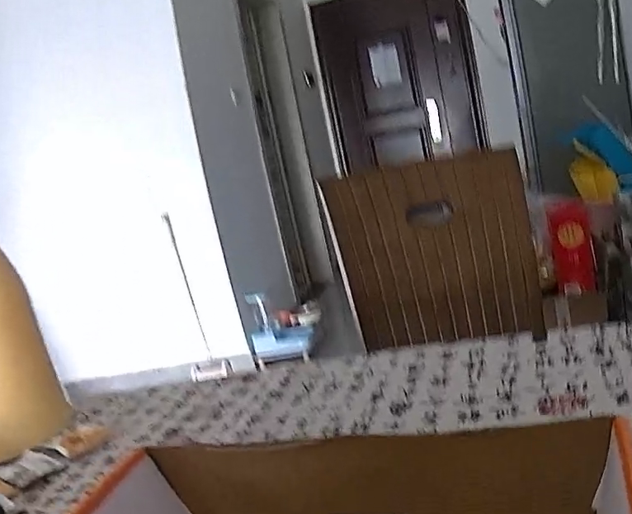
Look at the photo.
Which lies at a shorter distance from the camera: pixel 120,136 or pixel 304,406? Pixel 304,406.
how far is it pixel 79,35 to pixel 570,141 Approximately 8.1 feet.
depth of pixel 169,99 Approximately 9.1 feet.
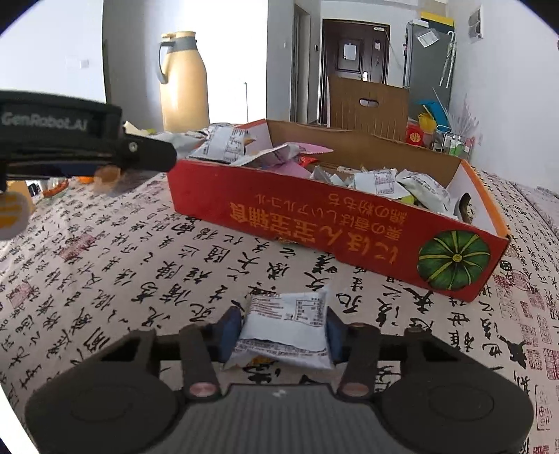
Which lies at a shorter distance from the camera: pixel 408,298 or pixel 106,406? Pixel 106,406.
how far is it pixel 120,75 to pixel 408,298 Approximately 14.4 feet.
depth of pixel 348,264 Approximately 0.7 feet.
